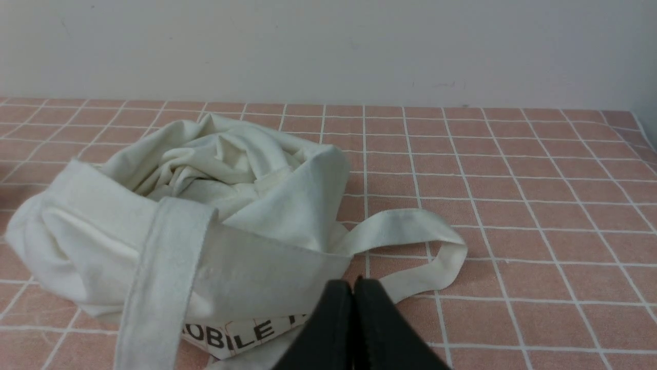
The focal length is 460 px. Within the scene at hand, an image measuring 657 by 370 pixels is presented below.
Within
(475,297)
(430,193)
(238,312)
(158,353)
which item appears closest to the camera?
(158,353)

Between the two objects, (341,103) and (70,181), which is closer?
(70,181)

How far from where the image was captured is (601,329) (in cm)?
30.6

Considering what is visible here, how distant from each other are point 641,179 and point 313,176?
347 mm

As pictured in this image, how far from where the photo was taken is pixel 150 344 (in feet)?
0.609

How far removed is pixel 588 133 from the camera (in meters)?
0.521

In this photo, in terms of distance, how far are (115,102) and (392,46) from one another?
0.326 metres

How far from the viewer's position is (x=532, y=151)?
487 mm

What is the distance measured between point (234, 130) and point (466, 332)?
22.4 centimetres

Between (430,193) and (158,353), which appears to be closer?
(158,353)

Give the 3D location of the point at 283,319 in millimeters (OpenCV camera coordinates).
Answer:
(-27, 78, 278)

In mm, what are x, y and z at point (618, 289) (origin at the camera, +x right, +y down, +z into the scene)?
(208, 72, 335)

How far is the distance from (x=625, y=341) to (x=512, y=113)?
32.0 cm

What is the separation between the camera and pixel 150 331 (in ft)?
0.609

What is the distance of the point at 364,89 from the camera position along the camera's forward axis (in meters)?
0.547

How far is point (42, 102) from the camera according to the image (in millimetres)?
537

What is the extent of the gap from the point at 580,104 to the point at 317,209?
1.402ft

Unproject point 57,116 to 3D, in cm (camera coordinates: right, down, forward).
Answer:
(-29.4, -7.9, 50.7)

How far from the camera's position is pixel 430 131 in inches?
20.34

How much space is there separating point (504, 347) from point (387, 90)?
1.101 ft

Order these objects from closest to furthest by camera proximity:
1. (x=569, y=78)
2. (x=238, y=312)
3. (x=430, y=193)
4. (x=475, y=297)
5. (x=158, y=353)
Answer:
(x=158, y=353), (x=238, y=312), (x=475, y=297), (x=430, y=193), (x=569, y=78)

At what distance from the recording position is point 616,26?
0.493 meters
